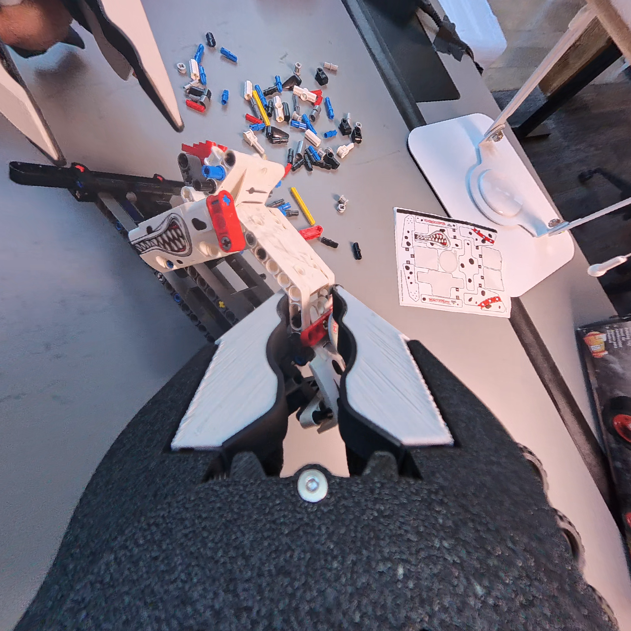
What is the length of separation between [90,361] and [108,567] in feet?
0.574

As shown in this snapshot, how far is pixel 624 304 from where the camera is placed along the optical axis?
58.04 inches

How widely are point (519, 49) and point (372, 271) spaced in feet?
9.038

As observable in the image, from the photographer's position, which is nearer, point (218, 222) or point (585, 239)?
point (218, 222)

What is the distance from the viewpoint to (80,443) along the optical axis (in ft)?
0.531

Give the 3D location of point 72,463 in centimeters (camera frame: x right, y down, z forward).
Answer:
(-14.6, 8.9, 15.9)

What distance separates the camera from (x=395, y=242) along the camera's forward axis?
268 millimetres

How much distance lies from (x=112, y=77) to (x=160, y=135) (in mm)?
64

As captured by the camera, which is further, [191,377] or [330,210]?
[330,210]

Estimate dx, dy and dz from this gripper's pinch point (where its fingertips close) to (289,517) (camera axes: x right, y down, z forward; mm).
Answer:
(-5, 51, -105)

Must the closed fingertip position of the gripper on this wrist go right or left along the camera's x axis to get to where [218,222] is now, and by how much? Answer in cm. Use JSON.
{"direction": "left", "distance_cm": 4.0}

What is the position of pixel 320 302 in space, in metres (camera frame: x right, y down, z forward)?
(0.002, -0.007, 0.135)

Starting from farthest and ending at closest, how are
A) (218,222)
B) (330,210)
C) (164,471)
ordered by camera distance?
(330,210) → (218,222) → (164,471)

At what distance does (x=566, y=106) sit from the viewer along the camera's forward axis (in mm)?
1845

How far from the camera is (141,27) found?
0.144 metres

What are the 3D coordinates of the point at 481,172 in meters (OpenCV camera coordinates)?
(0.200, -0.172, 0.318)

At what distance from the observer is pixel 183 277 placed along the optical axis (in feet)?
0.532

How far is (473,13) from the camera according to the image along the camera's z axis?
0.908 meters

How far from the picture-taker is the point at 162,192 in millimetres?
184

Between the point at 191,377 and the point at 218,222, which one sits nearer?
the point at 191,377

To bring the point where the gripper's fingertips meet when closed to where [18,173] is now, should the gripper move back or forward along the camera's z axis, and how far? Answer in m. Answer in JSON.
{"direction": "back", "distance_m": 0.019}

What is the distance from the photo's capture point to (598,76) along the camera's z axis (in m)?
2.103

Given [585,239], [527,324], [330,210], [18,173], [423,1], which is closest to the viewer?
[18,173]

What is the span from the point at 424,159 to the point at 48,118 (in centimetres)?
34.5

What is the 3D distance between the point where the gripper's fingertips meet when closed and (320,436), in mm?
118

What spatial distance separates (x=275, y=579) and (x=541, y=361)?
34.8cm

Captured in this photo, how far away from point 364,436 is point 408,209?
0.273 meters
